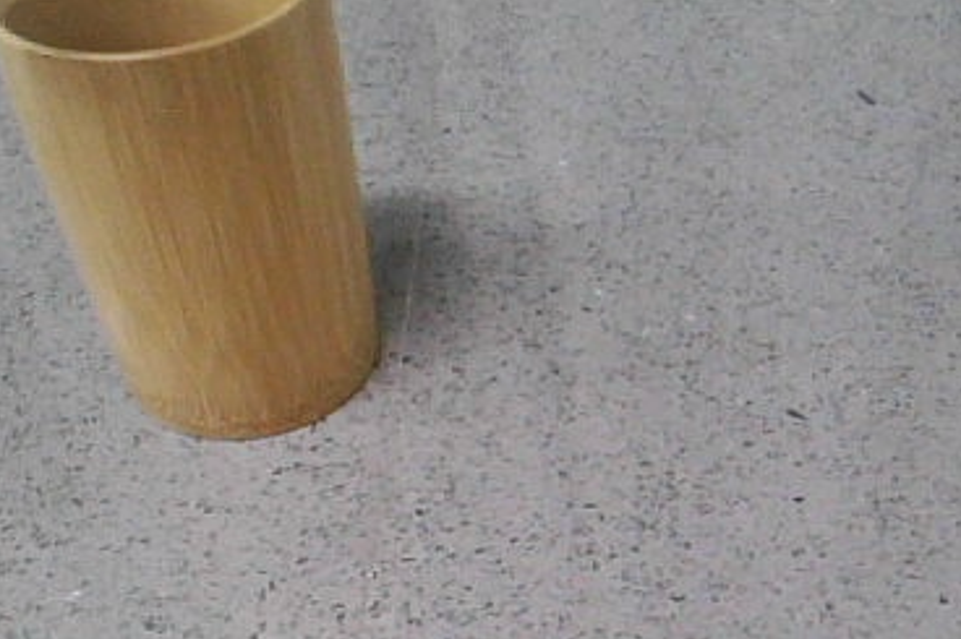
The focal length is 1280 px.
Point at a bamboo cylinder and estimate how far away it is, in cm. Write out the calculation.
Pixel: (189, 123)
Endpoints: (61, 219), (345, 108)
Apparent span = √((345 - 61)² + (219 - 108)²) = 305 px
Real span ≈ 7.7 cm
Distance = focal length × real span / apparent span = 1280 × 7.7 / 305 = 32.3 cm
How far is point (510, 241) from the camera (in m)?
0.446
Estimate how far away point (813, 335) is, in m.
0.411
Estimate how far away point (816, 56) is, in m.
0.522
